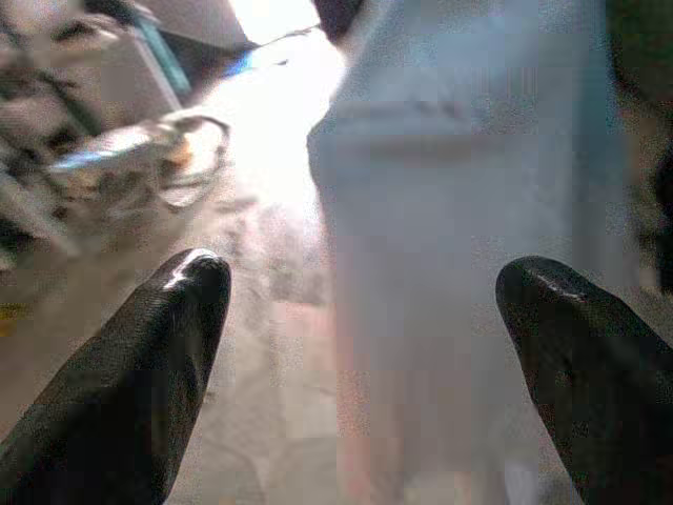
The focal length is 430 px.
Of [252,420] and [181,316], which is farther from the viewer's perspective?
[252,420]

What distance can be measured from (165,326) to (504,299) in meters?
0.073

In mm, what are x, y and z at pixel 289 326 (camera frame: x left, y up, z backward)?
(114, -167, -975)

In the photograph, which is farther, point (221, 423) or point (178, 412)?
point (221, 423)

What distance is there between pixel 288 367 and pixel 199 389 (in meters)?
0.850

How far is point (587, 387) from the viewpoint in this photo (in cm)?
6.9

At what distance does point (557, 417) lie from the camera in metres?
0.077

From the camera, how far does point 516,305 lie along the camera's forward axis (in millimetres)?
93

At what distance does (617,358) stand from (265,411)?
868 millimetres

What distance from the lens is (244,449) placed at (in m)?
0.816

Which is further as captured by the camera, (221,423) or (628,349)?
(221,423)

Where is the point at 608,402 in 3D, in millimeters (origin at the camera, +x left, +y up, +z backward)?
(-41, -23, -64)

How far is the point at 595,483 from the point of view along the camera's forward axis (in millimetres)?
67

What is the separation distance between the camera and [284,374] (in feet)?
2.935

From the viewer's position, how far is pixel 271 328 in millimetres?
989

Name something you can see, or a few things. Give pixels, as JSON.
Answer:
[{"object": "shirt", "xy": [463, 209]}]

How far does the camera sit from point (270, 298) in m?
1.058
